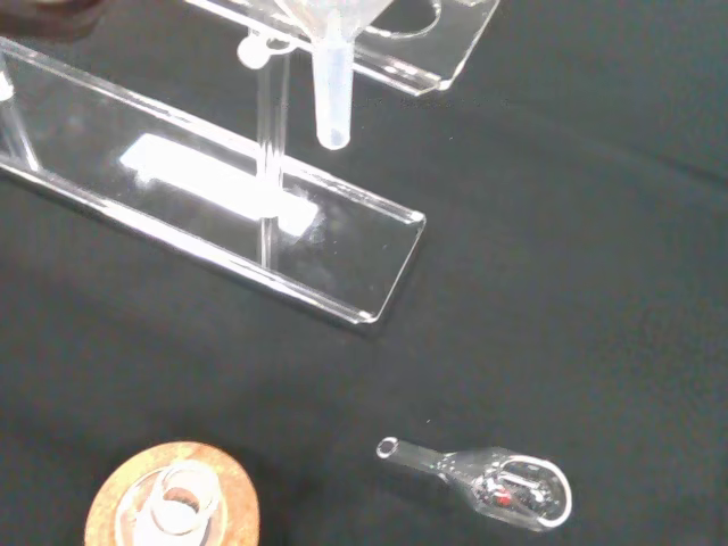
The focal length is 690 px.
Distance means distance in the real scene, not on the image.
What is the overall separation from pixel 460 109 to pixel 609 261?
0.557 feet

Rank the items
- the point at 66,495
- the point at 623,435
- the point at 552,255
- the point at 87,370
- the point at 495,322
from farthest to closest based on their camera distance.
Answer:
the point at 552,255, the point at 495,322, the point at 623,435, the point at 87,370, the point at 66,495

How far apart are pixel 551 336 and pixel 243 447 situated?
0.682ft

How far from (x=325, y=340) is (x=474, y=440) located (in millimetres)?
107

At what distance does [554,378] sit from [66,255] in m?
0.31

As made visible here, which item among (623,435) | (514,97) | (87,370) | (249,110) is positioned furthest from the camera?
(514,97)

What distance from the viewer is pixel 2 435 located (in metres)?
0.37

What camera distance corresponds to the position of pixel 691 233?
0.52 m

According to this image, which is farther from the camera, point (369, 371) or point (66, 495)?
point (369, 371)

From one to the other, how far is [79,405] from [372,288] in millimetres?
186

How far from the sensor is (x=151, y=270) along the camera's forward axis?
43.8cm

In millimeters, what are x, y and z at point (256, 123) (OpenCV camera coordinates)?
(-83, -113, 520)

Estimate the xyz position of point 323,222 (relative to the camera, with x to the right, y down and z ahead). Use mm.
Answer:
(-30, -36, 477)

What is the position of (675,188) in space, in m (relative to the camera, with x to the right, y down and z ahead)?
(0.240, -0.067, 0.547)

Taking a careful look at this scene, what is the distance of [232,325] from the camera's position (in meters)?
0.42

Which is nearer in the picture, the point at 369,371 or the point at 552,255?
the point at 369,371

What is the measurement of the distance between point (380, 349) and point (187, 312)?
0.12m

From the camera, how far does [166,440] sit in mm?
380

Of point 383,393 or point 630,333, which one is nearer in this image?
point 383,393

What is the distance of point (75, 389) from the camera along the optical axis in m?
0.39

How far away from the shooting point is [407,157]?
20.64 inches

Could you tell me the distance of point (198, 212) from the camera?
0.47 meters

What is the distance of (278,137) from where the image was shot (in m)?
0.41
